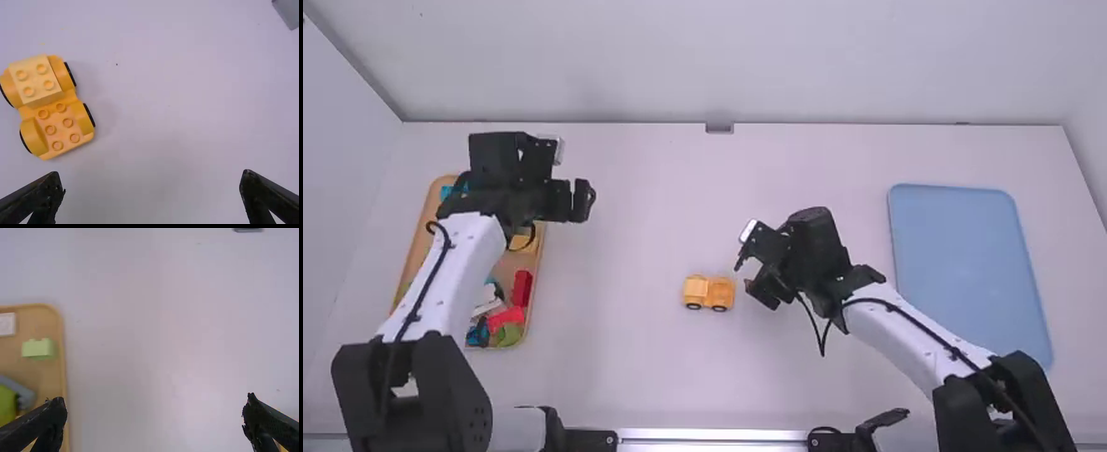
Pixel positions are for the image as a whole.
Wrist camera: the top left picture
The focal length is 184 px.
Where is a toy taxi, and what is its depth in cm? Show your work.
Location: (47, 105)
Opposite edges: (24, 59), (67, 151)
Size in pixels = sqrt((67 - 24)^2 + (151 - 59)^2) = 102 px
True size ≈ 8.9 cm
Distance = focal length * true size / size in pixels = 184 * 8.9 / 102 = 16.1 cm
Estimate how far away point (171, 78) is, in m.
0.234
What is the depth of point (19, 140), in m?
0.177
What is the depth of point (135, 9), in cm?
24.6
